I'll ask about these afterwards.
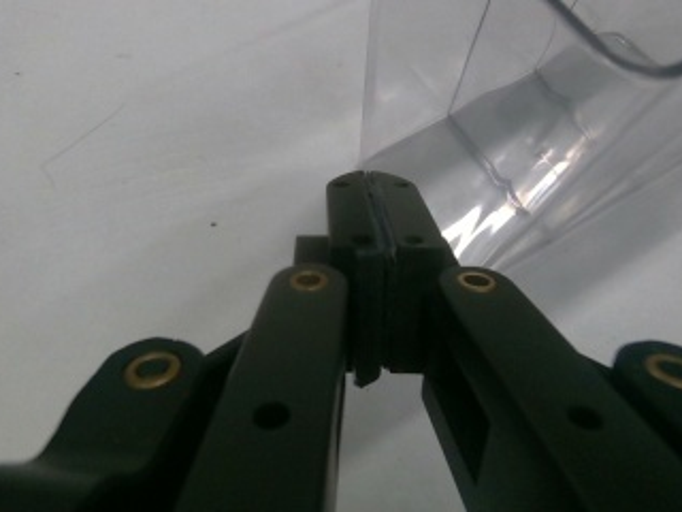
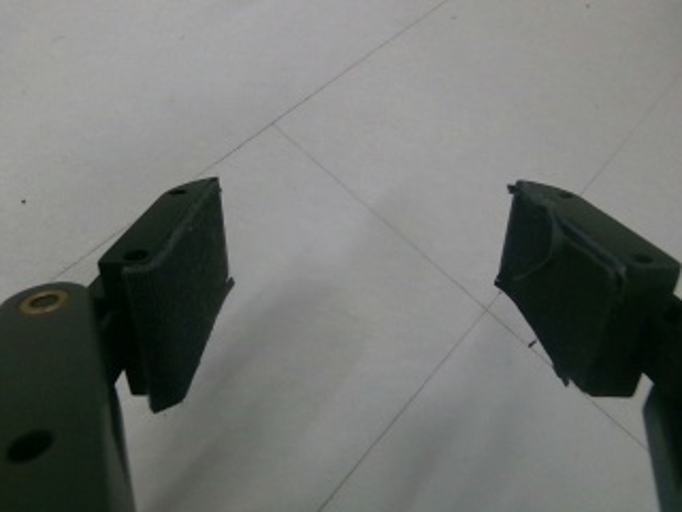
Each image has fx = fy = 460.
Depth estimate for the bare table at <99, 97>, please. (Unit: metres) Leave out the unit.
0.153
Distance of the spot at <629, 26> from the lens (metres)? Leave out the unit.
0.199
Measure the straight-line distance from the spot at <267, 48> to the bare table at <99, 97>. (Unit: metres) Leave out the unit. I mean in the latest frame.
0.062
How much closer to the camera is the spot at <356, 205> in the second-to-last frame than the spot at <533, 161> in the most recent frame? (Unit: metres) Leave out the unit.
0.057
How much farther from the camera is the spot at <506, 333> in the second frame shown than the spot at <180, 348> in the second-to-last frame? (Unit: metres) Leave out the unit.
0.068
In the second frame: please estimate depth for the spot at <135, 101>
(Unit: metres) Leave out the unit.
0.155
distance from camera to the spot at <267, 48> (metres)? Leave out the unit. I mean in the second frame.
0.172
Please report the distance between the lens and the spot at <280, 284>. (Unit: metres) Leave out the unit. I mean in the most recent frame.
0.134
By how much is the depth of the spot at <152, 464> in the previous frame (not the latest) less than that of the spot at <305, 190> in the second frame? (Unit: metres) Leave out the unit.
0.097
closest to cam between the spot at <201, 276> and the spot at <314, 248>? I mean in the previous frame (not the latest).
spot at <314, 248>
